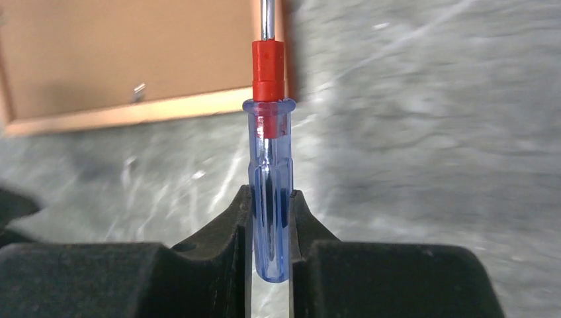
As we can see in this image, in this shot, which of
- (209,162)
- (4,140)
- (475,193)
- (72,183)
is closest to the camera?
(475,193)

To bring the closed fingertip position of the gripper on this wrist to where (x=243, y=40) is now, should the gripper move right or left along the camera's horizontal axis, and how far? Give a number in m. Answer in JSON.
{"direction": "left", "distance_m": 0.022}

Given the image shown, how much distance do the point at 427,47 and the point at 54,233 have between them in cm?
42.8

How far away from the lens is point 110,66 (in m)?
0.240

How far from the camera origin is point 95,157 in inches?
11.25

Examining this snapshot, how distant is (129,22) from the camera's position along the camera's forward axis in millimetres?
224

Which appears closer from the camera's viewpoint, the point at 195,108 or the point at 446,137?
the point at 446,137

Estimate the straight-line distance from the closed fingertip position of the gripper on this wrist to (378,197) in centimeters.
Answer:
7.4

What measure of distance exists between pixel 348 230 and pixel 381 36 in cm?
12.4

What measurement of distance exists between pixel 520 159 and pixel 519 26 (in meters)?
0.068

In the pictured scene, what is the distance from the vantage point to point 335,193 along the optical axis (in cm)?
19.4

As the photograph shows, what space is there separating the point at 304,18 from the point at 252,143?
0.332ft

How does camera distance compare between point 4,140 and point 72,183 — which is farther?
point 4,140

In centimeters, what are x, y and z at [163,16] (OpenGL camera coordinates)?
(-9.1, 10.5, -21.2)

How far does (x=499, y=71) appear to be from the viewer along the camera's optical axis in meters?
0.148

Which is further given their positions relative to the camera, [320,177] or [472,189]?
[320,177]

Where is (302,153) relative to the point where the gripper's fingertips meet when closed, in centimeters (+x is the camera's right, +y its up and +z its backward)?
(1.7, 2.2, -5.0)

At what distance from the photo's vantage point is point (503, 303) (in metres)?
0.166

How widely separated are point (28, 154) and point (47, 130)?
0.298ft

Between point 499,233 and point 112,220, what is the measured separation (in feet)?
1.073

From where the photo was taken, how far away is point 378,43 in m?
0.169

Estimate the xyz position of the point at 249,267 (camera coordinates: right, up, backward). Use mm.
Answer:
(-12, -36, -95)

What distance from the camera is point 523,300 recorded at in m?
0.162

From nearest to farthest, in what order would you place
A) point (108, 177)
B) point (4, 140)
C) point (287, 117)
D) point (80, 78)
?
point (287, 117) < point (80, 78) < point (108, 177) < point (4, 140)

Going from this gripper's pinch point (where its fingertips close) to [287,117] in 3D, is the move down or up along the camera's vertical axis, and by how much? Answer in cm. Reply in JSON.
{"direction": "up", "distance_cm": 3.7}

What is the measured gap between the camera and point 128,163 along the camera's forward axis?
0.881ft

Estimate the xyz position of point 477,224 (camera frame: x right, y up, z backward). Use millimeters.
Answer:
(111, -38, -164)
